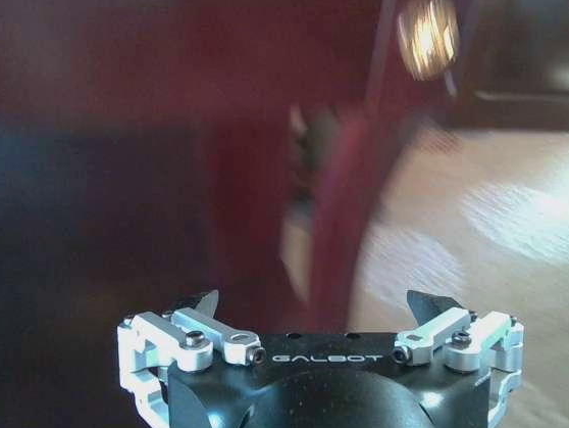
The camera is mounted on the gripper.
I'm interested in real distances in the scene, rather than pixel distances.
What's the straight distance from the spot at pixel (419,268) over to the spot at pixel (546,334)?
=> 31.4 cm
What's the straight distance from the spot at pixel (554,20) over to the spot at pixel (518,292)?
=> 111.9 cm
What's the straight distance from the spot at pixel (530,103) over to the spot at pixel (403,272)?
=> 121.5 cm
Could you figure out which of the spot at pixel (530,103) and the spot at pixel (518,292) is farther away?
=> the spot at pixel (530,103)
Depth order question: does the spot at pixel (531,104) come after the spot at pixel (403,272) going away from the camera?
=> yep
